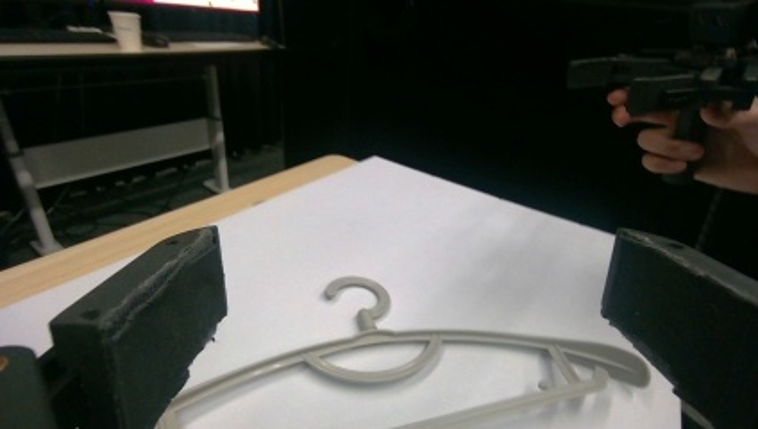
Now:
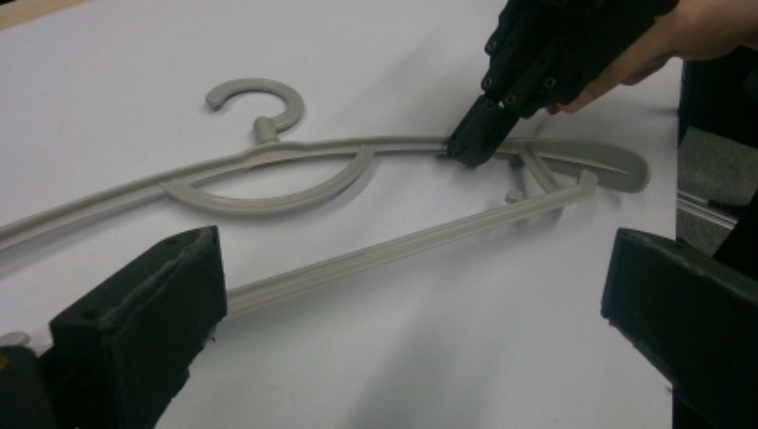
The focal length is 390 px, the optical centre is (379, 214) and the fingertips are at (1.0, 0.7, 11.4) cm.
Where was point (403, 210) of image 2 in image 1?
[463, 388]
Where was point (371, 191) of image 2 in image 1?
[440, 371]
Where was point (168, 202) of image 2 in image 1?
[303, 368]
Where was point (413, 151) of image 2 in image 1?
[469, 341]
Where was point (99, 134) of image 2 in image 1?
[255, 313]
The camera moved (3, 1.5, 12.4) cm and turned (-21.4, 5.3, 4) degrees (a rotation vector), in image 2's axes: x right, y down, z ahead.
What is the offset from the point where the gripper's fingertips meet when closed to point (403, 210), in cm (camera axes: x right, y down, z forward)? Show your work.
In image 1: (463, 388)
Lens distortion: small, but the point shifts too little to triangulate reliably
Estimated depth ≈ 22.9 cm
Right of the camera = (x − centre x) × depth / focal length = (403 − 379) × 22.9 / 390 = 1.4 cm
Down from the camera = (y − centre y) × depth / focal length = (210 − 214) × 22.9 / 390 = -0.2 cm
Offset = (right, down, depth) − fingertips = (1.4, -0.2, 22.9) − (1.0, 0.7, 11.4) = (0.4, -0.9, 11.5) cm
If I closed now, would that point be between the fingertips? no
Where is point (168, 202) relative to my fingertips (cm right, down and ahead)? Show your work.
In image 1: (303, 368)
Lens distortion: small
Corrected for the turn = (303, 368) rotated by (21.4, -5.3, -4) degrees = (277, 222)
Parallax in x = 277 − 168 = 109 px
Pixels from centre = 277 − 379 = -102 px
Depth = (focal length × move right − pixels from centre × move ahead) / parallax = (390 × 3 − (-102) × 12.4) / 109 = (1170 − (-1264.8)) / 109 = 2434.8 / 109 = 22.3 cm
Right of the camera = (x − centre x) × depth / focal length = (168 − 379) × 22.3 / 390 = -12.1 cm
Down from the camera = (y − centre y) × depth / focal length = (202 − 214) × 22.3 / 390 = -0.7 cm
Offset = (right, down, depth) − fingertips = (-12.1, -0.7, 22.3) − (1.0, 0.7, 11.4) = (-13.1, -1.4, 10.9) cm
If I closed now, would that point be between the fingertips? no
